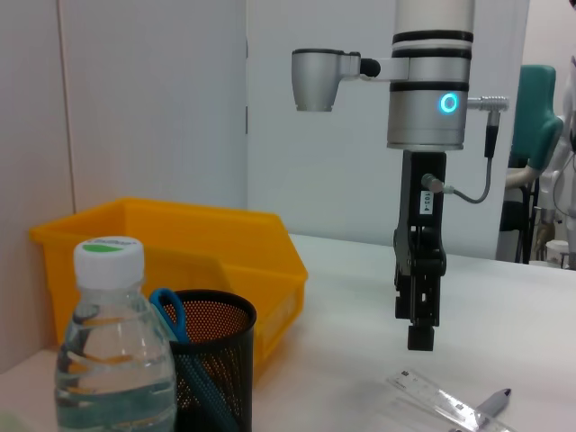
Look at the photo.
Looking at pixel (x=25, y=126) and pixel (x=542, y=55), the camera sits closer to pixel (x=25, y=126).
Of pixel (x=242, y=171) and pixel (x=302, y=371), nearest the camera position is pixel (x=302, y=371).
Looking through the camera, pixel (x=526, y=364) is about 51.2 centimeters away.
Pixel (x=134, y=341) lies at roughly 26.4 centimeters from the camera.
Measured in 3D, the distance from pixel (x=526, y=364) to pixel (x=25, y=126) is 49.3 centimeters.
